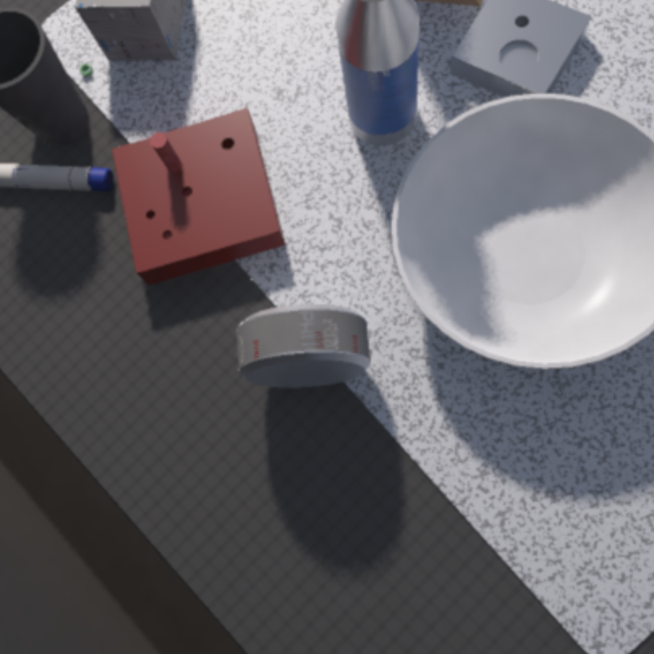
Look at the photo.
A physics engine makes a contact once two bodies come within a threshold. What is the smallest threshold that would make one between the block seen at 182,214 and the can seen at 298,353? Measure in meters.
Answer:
0.068
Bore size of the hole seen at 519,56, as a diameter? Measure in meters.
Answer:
0.028
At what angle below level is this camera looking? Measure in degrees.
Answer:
73
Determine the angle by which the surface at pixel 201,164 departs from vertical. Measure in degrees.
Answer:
90
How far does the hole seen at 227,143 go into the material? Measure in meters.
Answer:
0.009
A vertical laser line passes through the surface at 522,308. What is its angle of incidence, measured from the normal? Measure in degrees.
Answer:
6
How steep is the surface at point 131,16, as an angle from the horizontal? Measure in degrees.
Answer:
90
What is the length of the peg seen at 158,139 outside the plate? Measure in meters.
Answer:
0.037
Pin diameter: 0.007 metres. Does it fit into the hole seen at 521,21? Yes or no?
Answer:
yes
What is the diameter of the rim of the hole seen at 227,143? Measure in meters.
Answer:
0.010
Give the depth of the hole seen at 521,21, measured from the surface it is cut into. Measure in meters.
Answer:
0.011
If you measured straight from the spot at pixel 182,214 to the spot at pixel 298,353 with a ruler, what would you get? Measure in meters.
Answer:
0.164
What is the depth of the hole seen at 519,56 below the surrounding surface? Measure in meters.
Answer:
0.004
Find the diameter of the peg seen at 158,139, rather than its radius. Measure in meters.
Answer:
0.012
